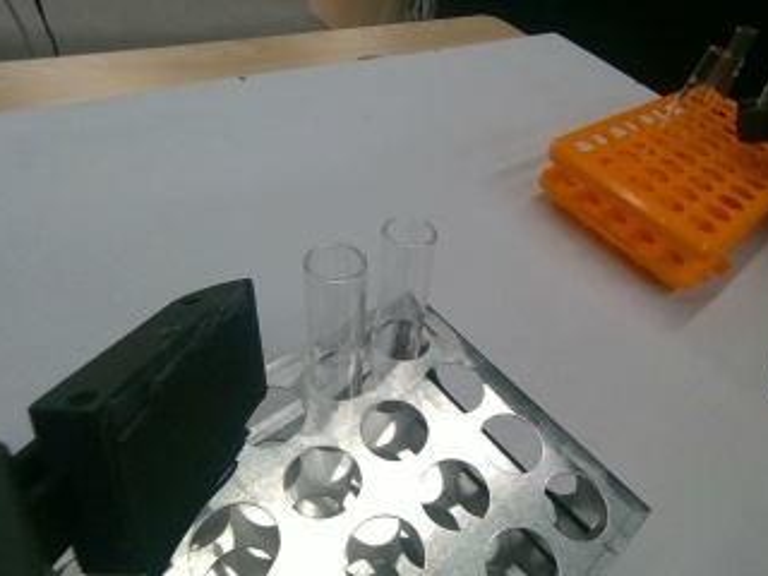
(1) From where this photo was taken, how far away is the orange rack at (x=656, y=178)? Reply in plain English.
Solution: Maybe 34.7 cm.
(2) From where this photo was taken, how far away is the silver perforated metal rack at (x=423, y=476)? Reply in plain English.
Solution: Maybe 13.6 cm.
(3) From where this photo was taken, how far away is the tube at (x=334, y=260)? Reply in plain English.
Solution: Maybe 12.7 cm.
(4) Does the tube at (x=334, y=260) stretch wider than 2.6 cm?
Solution: no
(5) So how far is the silver perforated metal rack at (x=423, y=476) from the tube at (x=334, y=260)? Reply in plain English.
Solution: That's roughly 6.0 cm.
